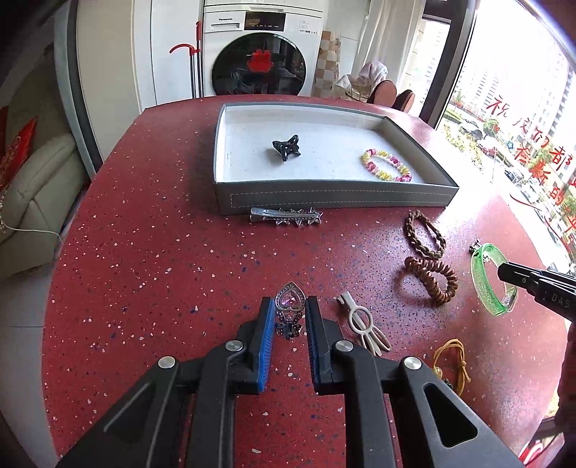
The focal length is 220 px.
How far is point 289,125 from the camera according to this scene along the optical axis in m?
0.307

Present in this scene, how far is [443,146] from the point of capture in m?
0.403

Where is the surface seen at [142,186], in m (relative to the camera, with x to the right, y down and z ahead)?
(-0.167, -0.067, 0.204)

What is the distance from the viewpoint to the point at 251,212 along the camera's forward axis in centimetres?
17.8

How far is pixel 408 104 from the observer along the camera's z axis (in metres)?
0.754

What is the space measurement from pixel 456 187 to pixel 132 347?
1.197 feet

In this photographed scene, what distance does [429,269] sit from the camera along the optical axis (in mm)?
171

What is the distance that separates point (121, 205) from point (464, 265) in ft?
1.250

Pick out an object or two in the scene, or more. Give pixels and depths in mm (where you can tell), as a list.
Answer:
- coppery coiled plastic hair tie [430, 279]
- matt grey stitched tray [335, 196]: 196 mm
- glossy red speckled stone-look tabletop [151, 252]: 159 mm

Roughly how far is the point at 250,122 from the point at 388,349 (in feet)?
1.107

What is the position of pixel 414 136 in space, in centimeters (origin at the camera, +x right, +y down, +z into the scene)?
(27.5, -24.2, 39.2)

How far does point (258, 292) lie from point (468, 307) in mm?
198

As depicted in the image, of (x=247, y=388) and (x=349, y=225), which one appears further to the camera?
(x=349, y=225)

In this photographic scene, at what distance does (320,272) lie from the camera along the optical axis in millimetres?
166

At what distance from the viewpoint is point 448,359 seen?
129mm

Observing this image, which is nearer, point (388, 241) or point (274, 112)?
point (388, 241)

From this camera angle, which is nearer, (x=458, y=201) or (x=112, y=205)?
(x=112, y=205)

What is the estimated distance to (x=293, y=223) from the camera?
193 mm
